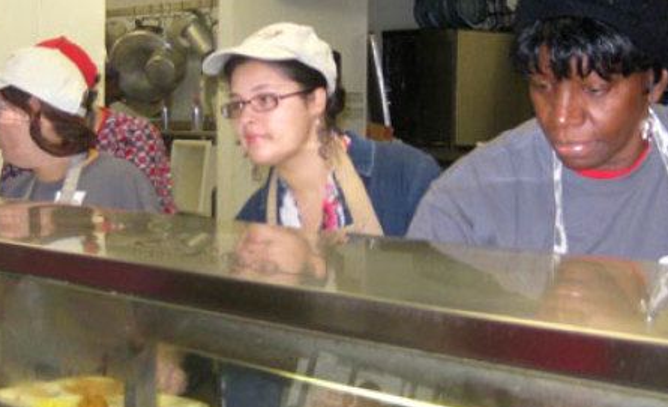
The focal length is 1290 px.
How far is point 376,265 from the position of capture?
1276mm

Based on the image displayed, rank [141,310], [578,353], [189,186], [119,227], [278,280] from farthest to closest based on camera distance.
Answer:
[189,186] > [119,227] > [141,310] > [278,280] > [578,353]

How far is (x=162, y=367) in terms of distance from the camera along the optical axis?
1.58 m

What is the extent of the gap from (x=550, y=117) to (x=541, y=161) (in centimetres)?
11

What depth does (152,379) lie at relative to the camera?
1622mm

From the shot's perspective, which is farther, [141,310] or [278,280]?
[141,310]

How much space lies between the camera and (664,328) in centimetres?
88

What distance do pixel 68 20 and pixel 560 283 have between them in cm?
517

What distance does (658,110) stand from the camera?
207 centimetres

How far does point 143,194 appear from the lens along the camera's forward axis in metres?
3.48

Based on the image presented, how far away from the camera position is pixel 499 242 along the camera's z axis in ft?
6.73

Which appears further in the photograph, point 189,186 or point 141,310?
point 189,186

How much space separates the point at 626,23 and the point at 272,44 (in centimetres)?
100

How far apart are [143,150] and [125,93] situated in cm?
529

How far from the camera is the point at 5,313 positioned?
1.76 m

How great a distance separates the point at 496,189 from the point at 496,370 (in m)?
1.05

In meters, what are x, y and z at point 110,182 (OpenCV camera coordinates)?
(-0.60, -0.06, 3.44)

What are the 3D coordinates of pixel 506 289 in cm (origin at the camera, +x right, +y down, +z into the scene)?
(14, 7, 108)

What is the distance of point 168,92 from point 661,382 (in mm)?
8608

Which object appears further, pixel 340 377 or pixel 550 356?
pixel 340 377

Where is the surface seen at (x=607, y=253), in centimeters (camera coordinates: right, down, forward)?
(42, 8, 201)

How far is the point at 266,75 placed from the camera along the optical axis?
8.98 feet

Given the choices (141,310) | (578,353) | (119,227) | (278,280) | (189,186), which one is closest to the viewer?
(578,353)
